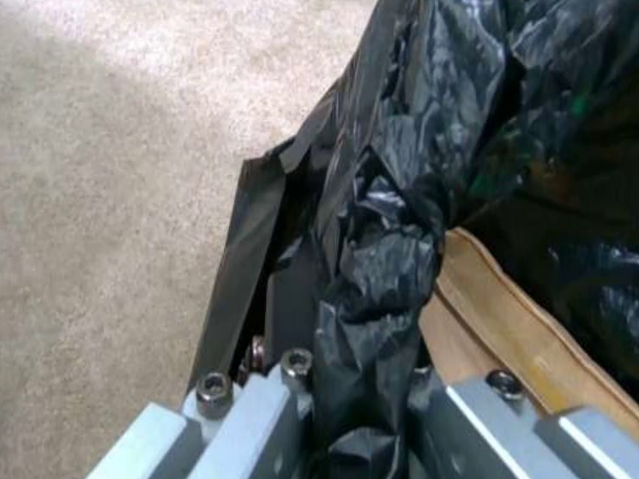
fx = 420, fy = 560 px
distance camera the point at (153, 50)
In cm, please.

Its depth is about 76.4 centimetres.

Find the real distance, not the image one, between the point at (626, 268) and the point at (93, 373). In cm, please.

I get 42.8 centimetres.

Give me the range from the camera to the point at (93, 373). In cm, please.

40.2 centimetres.

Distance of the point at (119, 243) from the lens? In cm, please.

That's 50.0 centimetres.

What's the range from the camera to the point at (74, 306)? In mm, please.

Roughly 437 millimetres from the viewpoint.

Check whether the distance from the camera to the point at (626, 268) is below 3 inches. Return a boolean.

false

